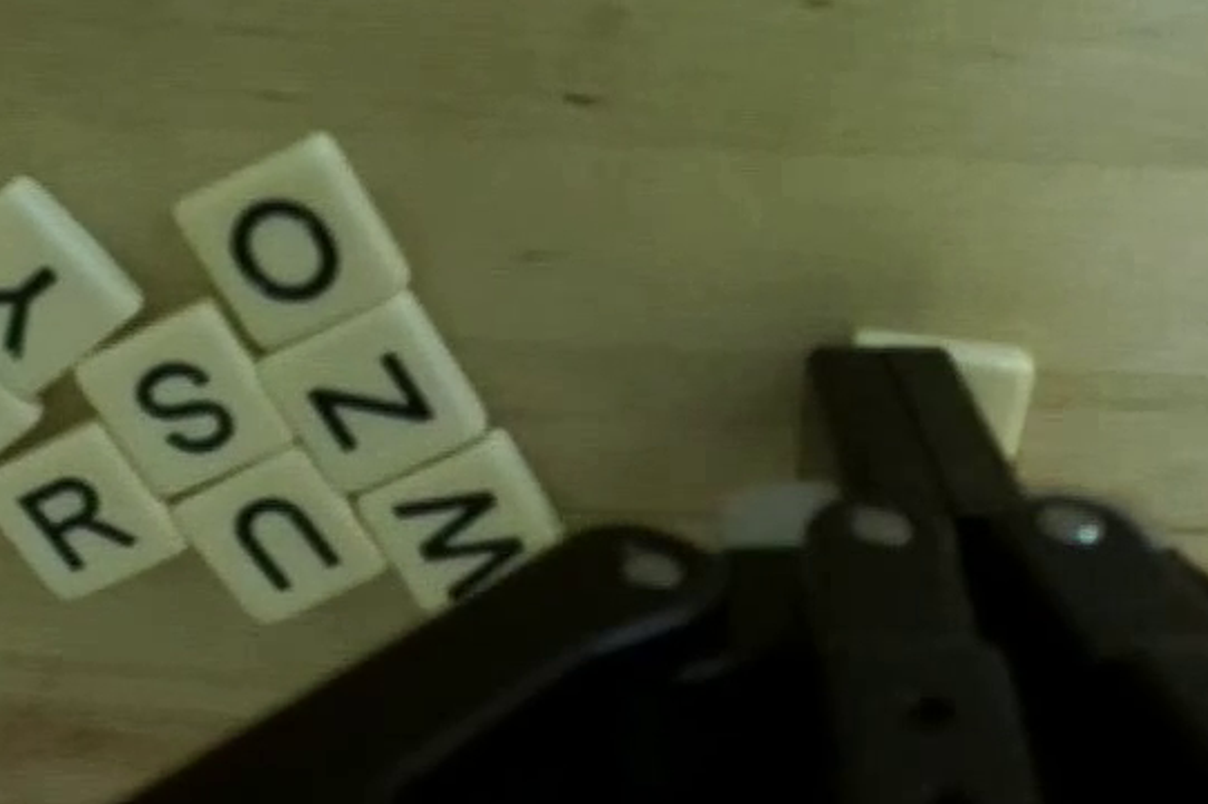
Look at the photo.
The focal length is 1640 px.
the block seen at (289,237) aperture needed (inches):
0.7
camera range to the block seen at (289,237) (inches):
6.6
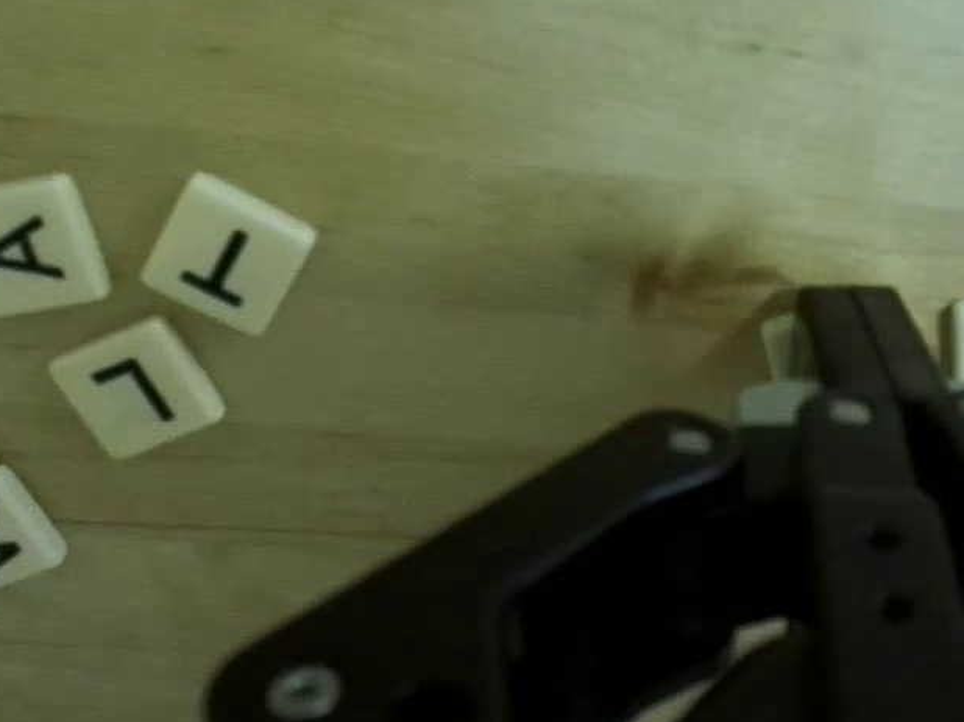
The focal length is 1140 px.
the pale block seen at (138,389) aperture needed (inches):
0.8
camera range to the pale block seen at (138,389) (inches):
6.7
